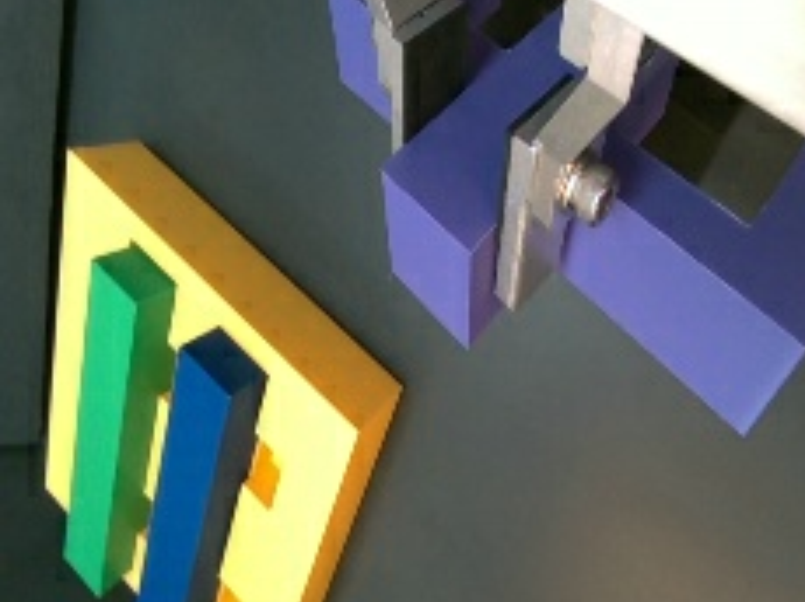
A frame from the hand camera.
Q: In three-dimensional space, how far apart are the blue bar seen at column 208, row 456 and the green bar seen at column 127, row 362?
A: Just about 6.7 cm.
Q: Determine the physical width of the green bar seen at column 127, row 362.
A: About 4.6 cm.
